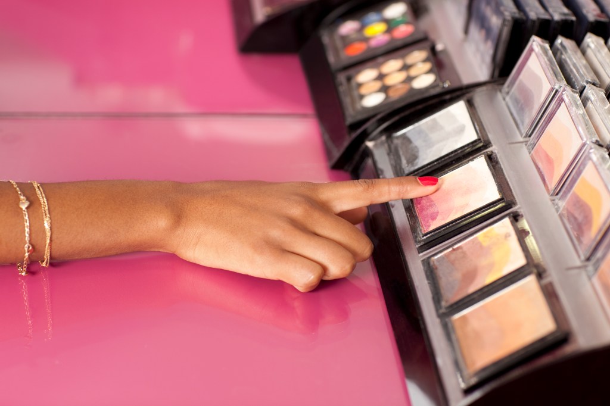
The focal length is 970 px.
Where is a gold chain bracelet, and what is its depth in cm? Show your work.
Position in the image: (27, 227)
Opposite edges: (13, 181), (25, 274)
Size in the image = √((25 − 13)² + (274 − 181)²) = 94 px
Real size ≈ 6.3 cm
Distance = focal length × real size / size in the image = 970 × 6.3 / 94 = 65.0 cm
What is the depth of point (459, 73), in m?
0.79
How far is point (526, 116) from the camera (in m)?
0.68
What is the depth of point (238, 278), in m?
0.67
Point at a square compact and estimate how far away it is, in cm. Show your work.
Position in the image: (501, 330)
Opposite edges: (456, 361), (547, 300)
Size in the image = √((547 − 456)² + (361 − 300)²) = 110 px
Real size ≈ 6.6 cm
Distance = focal length × real size / size in the image = 970 × 6.6 / 110 = 58.2 cm
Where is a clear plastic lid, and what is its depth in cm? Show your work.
Position in the image: (531, 84)
Opposite edges: (520, 132), (543, 40)
Size in the image = √((543 − 520)² + (132 − 40)²) = 95 px
Real size ≈ 6.7 cm
Distance = focal length × real size / size in the image = 970 × 6.7 / 95 = 68.4 cm
